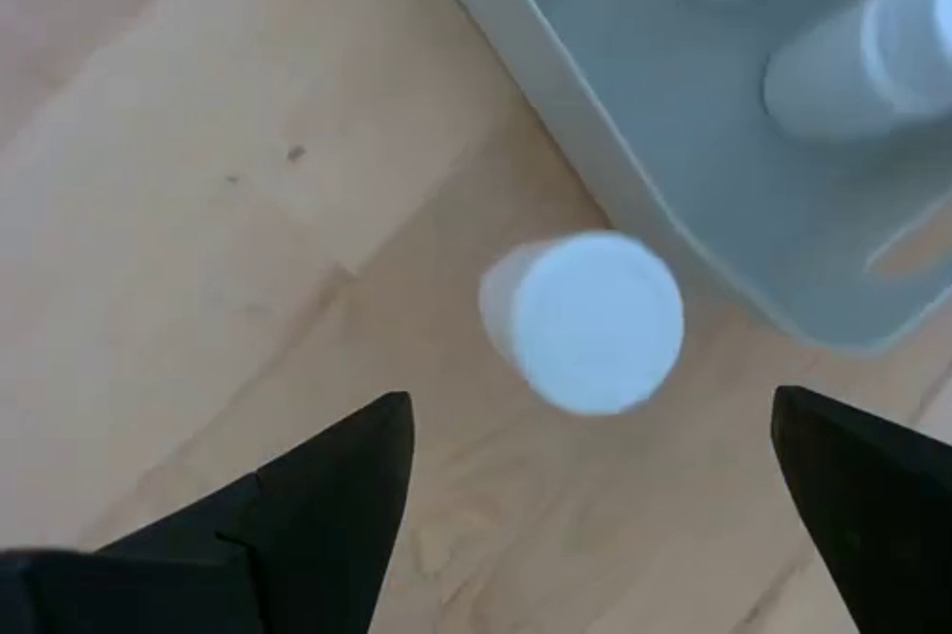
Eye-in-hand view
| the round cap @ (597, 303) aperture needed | 1.4in |
